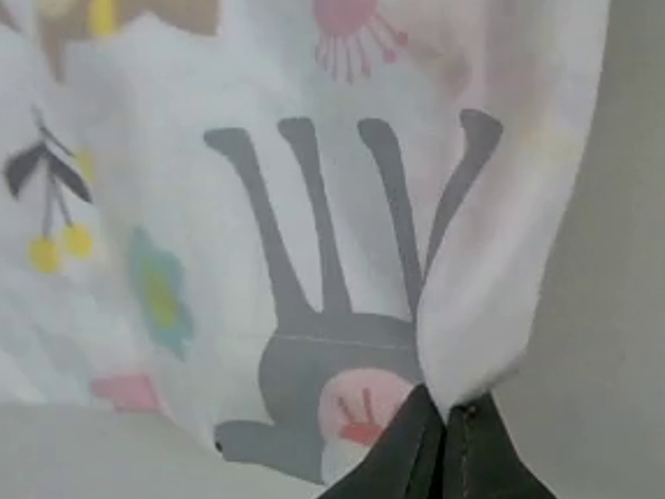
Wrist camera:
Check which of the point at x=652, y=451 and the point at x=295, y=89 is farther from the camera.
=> The point at x=652, y=451.
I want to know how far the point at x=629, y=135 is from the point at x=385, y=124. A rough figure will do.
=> 0.18 metres.
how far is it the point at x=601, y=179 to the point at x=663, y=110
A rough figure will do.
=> 0.03 metres.
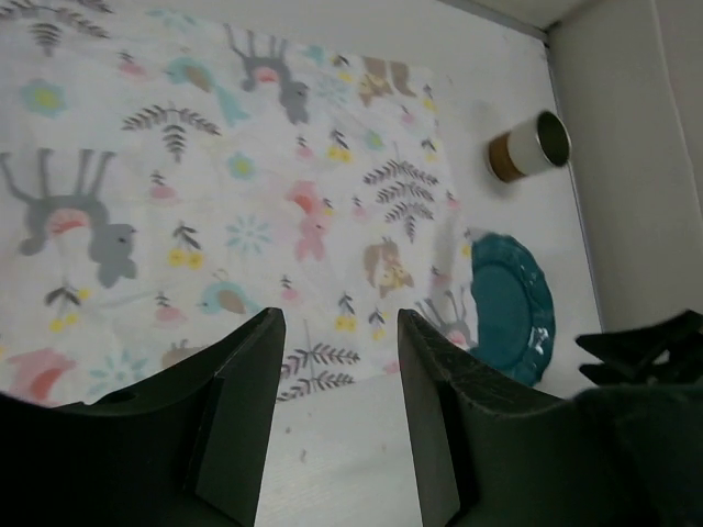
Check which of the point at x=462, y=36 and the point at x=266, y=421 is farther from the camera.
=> The point at x=462, y=36.
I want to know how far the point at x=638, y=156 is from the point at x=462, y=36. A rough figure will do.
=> 0.35 metres.
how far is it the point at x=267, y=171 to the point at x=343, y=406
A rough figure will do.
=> 0.23 metres.
